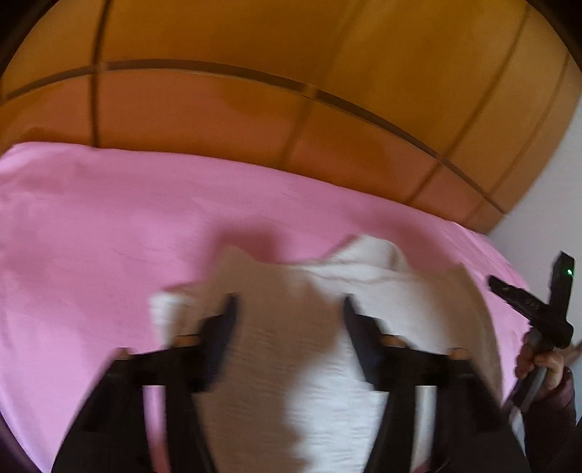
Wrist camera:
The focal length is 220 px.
Can you see whether the spot at pixel x=426, y=82 or the spot at pixel x=152, y=287 is farther from the camera?
spot at pixel x=426, y=82
Estimate depth: the spot at pixel x=295, y=229. I need it in inches. Roughly is fine.
12
At what distance from the camera does the spot at pixel x=108, y=209 appear, in inches? Roughly is fine.
8
Work out how far the spot at pixel x=382, y=235 is from the camera's viewpoint. I need it in inches. Roughly is fine.
15
Which is closer to where the photo was taken from, the spot at pixel x=189, y=366 or the spot at pixel x=279, y=127?
spot at pixel x=189, y=366
Find the real distance, not the image one, between the spot at pixel x=382, y=235 and the spot at pixel x=189, y=366. I need it in inches. Roughly is fine.
16
Please compute the straight-line distance between the spot at pixel x=426, y=82 and the spot at pixel x=295, y=229. I need it in inches. Roughly is fine.
17
